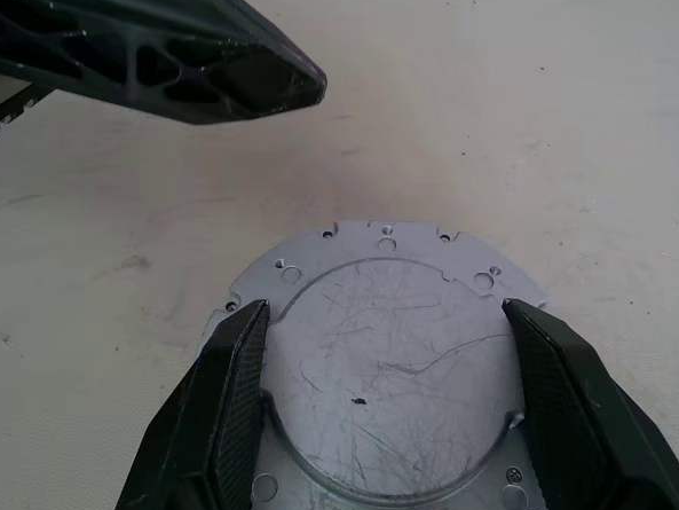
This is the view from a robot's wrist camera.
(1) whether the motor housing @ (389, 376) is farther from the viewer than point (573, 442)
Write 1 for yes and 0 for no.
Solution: 1
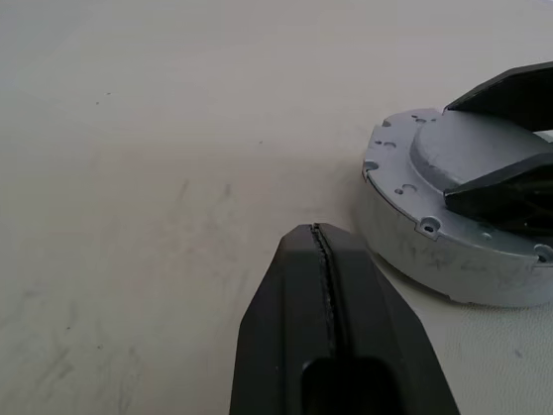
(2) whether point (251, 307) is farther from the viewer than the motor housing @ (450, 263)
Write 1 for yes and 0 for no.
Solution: 0
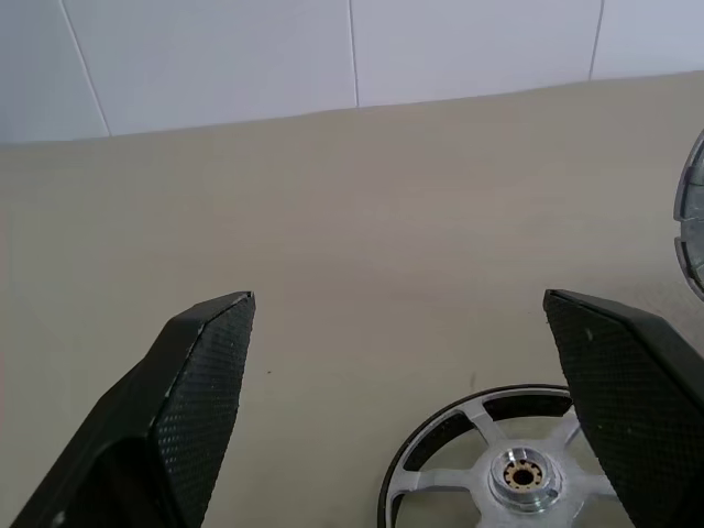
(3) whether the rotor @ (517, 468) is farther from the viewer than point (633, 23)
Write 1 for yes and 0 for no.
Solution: 0
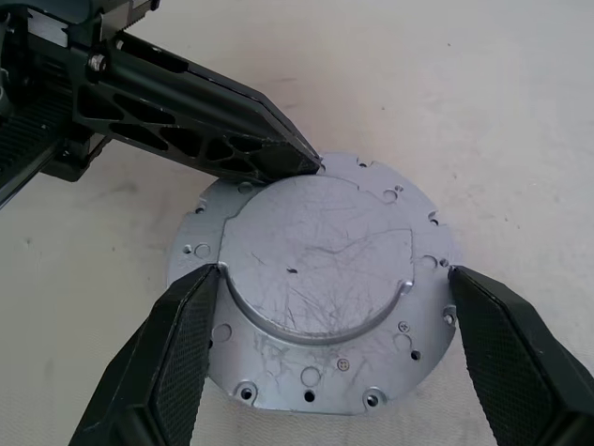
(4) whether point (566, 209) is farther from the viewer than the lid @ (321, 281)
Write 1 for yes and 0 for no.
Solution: 1
